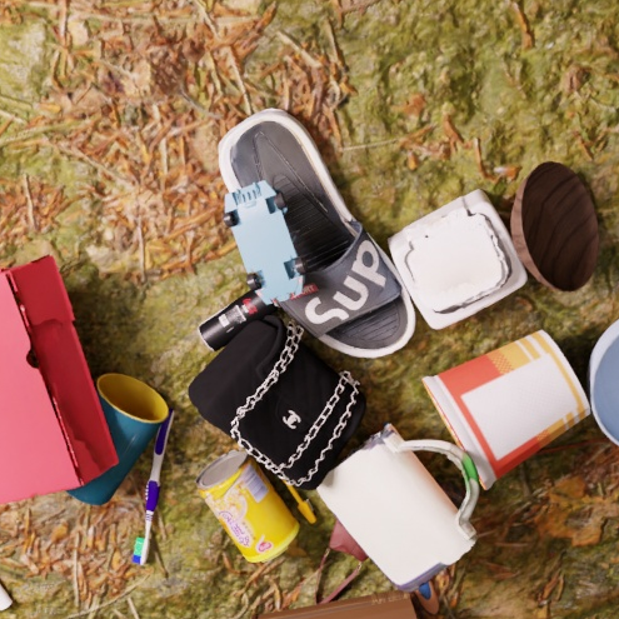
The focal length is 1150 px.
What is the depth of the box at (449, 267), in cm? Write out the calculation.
Edge pixels: (405, 289), (508, 231)
Actual size ≈ 10.9 cm
Size in the image = sqrt((508 - 405)^2 + (289 - 231)^2) = 118 px
Distance = focal length * actual size / size in the image = 1150 * 10.9 / 118 = 106.2 cm
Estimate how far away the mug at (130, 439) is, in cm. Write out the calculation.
Edge pixels: (129, 375), (98, 505)
Actual size ≈ 13.6 cm
Size in the image = sqrt((129 - 98)^2 + (505 - 375)^2) = 134 px
Distance = focal length * actual size / size in the image = 1150 * 13.6 / 134 = 116.7 cm
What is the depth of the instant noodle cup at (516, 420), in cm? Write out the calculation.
Edge pixels: (452, 436), (571, 368)
Actual size ≈ 13.2 cm
Size in the image = sqrt((571 - 452)^2 + (436 - 368)^2) = 137 px
Distance = focal length * actual size / size in the image = 1150 * 13.2 / 137 = 110.8 cm
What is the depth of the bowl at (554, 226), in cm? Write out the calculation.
Edge pixels: (556, 162), (556, 291)
Actual size ≈ 11.8 cm
Size in the image = 291 - 162 = 129 px
Distance = focal length * actual size / size in the image = 1150 * 11.8 / 129 = 105.2 cm
